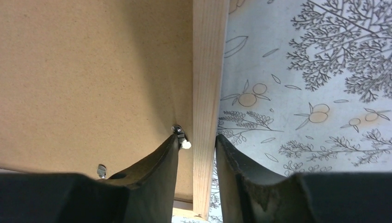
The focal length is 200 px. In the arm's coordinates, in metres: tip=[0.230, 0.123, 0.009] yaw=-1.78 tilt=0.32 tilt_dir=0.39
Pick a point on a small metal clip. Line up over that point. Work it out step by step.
Small metal clip: at (181, 136)
Where the gripper would land: (196, 138)
Error right in the image ≈ -0.010 m
Error up in the image ≈ 0.001 m
Image right, in the arm's axes = (cos(yaw), sin(yaw)) = (cos(-1.78), sin(-1.78)) = (-0.208, -0.978)
Image up, in the arm's axes = (-sin(yaw), cos(yaw)) = (0.978, -0.208)
Move = error right × image right + error up × image up = -0.010 × (-0.208, -0.978) + 0.001 × (0.978, -0.208) = (0.003, 0.010) m
Target = tip + move = (0.230, 0.123) + (0.003, 0.010) = (0.233, 0.133) m
Distance to move = √(0.003² + 0.010²) = 0.010 m
Already lined up (within 0.02 m)? 0.010 < 0.02, so yes
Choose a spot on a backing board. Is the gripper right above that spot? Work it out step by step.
Backing board: at (93, 69)
Where the gripper would land: (196, 138)
Error right in the image ≈ -0.068 m
Error up in the image ≈ 0.050 m
Image right, in the arm's axes = (cos(yaw), sin(yaw)) = (cos(-1.78), sin(-1.78)) = (-0.208, -0.978)
Image up, in the arm's axes = (-sin(yaw), cos(yaw)) = (0.978, -0.208)
Move = error right × image right + error up × image up = -0.068 × (-0.208, -0.978) + 0.050 × (0.978, -0.208) = (0.063, 0.056) m
Target = tip + move = (0.230, 0.123) + (0.063, 0.056) = (0.293, 0.179) m
Distance to move = √(0.063² + 0.056²) = 0.084 m
Lined up (within 0.02 m)? 0.084 ≥ 0.02, so no
